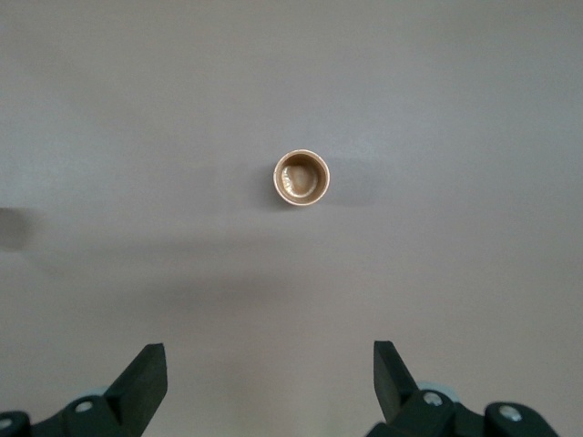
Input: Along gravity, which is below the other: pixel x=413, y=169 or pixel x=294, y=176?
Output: Pixel x=413, y=169.
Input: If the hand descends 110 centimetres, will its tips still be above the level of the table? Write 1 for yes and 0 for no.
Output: 0.
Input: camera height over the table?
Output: 63.9 centimetres.
